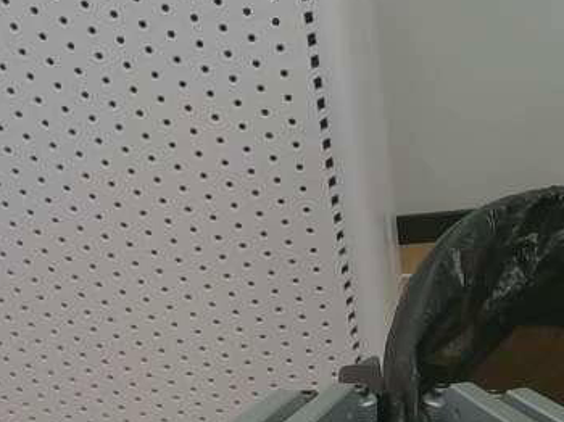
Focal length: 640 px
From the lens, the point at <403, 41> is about 102.6 cm away.
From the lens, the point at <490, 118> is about 105.5 cm away.
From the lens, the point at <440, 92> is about 105.1 cm away.
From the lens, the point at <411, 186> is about 112.8 cm away.
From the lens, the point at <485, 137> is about 107.0 cm away.
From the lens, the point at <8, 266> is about 50.2 cm away.
